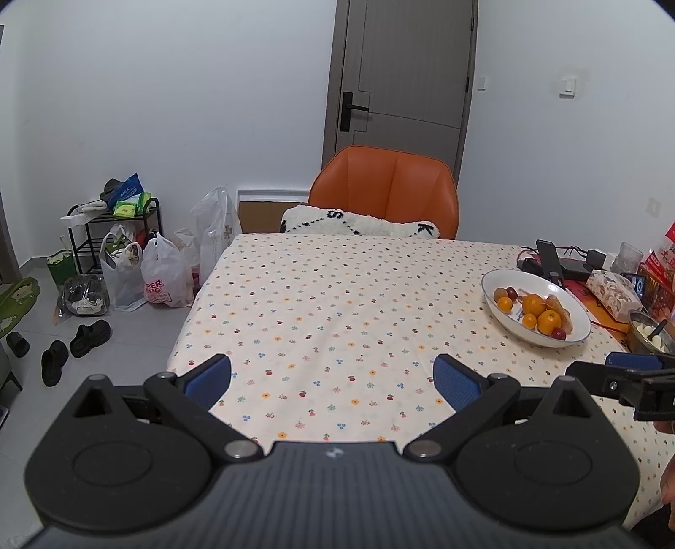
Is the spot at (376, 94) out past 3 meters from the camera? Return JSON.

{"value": false}

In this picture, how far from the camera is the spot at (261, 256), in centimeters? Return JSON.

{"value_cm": 56.2}

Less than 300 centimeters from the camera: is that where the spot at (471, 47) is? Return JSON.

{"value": true}

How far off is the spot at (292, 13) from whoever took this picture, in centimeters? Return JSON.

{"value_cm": 127.1}

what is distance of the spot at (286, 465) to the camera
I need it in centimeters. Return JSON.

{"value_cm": 5.3}

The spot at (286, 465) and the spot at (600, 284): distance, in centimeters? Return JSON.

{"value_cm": 76.3}

